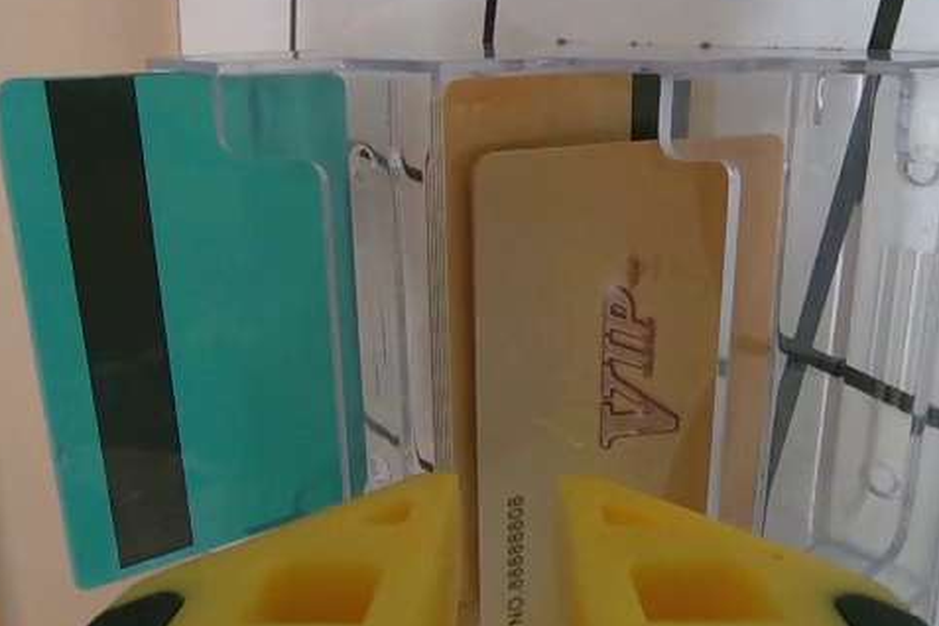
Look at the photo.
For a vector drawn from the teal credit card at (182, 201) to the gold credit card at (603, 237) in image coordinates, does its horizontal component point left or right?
Right.
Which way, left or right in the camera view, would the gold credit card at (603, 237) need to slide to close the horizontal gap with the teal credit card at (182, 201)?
Left.
